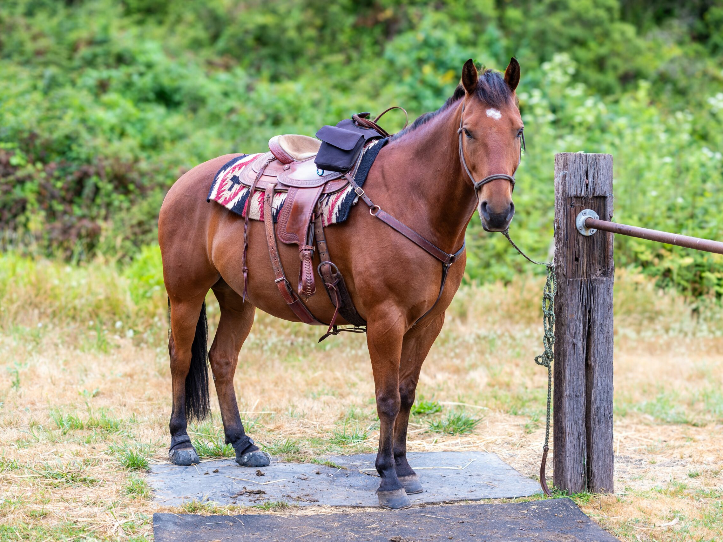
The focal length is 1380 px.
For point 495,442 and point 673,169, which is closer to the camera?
point 495,442

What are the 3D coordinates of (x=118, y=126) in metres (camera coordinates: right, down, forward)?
(-3.70, -2.19, 20.92)

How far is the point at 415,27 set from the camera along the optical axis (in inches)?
1089

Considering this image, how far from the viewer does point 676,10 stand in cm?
3014

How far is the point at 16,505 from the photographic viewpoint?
705 cm

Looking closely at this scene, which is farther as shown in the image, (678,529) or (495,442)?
(495,442)

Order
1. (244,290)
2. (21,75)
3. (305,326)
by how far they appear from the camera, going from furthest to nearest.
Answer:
(21,75), (305,326), (244,290)

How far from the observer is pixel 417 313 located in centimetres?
742

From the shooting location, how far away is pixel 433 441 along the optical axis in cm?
967

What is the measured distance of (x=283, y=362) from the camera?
12853 mm

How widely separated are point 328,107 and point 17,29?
21.9 ft

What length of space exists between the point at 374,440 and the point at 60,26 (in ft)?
61.8

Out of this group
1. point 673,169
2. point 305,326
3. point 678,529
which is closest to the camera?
point 678,529

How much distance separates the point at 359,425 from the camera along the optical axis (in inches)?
400

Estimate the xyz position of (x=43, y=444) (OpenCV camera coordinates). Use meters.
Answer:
(-2.04, 1.12, 8.86)

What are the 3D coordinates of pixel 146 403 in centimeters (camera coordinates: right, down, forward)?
(-168, 104, 1076)

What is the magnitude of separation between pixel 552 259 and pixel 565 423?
3.25 ft

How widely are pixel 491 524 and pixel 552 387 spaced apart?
3570 mm

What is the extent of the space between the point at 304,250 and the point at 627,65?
2029cm

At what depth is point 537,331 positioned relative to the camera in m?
14.3

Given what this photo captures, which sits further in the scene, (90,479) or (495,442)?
(495,442)

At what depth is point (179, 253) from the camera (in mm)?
8981

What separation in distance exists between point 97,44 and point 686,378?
53.8 ft
